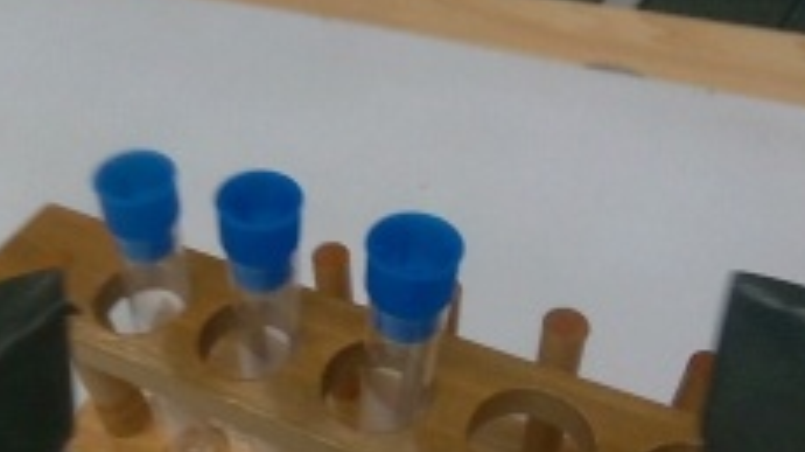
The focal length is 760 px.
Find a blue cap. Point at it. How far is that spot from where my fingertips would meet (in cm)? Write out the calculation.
Where the fingertips would meet: at (370, 314), depth ~ 11.2 cm
Blue cap: at (257, 201), depth ~ 14.0 cm
Ahead = object depth - fingertip depth = 14.0 - 11.2 = 2.8 cm
Right of the fingertips ~ -1.8 cm
Down from the fingertips ~ -1.9 cm
Distance = sqrt(ahead**2 + right**2 + down**2) = sqrt(2.8**2 + (-1.8)**2 + (-1.9)**2) = 3.8 cm
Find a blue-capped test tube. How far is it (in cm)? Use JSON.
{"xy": [418, 247], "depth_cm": 12.7}
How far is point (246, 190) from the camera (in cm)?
14.1
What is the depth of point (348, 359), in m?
0.16
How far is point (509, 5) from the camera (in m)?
0.45
